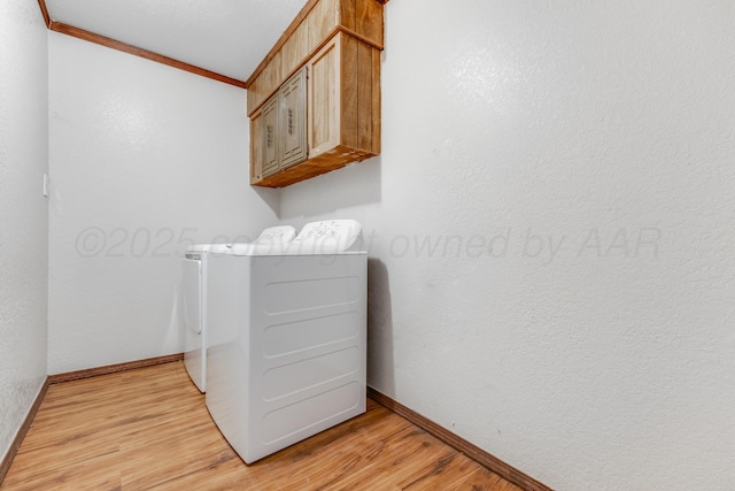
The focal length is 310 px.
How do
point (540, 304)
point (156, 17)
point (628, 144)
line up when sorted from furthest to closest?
point (156, 17)
point (540, 304)
point (628, 144)

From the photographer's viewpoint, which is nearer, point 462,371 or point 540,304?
point 540,304

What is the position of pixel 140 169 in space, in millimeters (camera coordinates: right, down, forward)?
(-1730, -578, 2359)

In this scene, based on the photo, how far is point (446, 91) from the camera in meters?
1.47

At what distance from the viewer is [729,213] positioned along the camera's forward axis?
0.78 m

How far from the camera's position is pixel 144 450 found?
1367mm

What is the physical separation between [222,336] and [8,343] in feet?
2.72

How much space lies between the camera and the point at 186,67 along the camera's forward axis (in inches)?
99.0

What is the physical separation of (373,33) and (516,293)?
1.59 m

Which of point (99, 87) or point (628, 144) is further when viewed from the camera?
point (99, 87)

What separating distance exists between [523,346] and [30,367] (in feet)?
7.96

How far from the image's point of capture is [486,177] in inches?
51.5

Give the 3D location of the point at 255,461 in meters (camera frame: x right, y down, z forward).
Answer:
(-0.47, 0.90, 1.29)

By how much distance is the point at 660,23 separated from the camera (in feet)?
2.90

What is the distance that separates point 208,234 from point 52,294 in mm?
1038

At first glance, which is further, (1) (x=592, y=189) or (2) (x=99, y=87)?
(2) (x=99, y=87)

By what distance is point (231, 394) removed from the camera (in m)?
1.40

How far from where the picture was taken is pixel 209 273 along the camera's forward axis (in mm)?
1660

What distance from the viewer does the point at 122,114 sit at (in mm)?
2289

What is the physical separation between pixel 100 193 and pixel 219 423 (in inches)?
73.3

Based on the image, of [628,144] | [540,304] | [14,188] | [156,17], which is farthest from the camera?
[156,17]

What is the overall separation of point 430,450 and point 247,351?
3.01 ft

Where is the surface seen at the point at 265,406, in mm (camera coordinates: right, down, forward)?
(-432, 684, 1315)
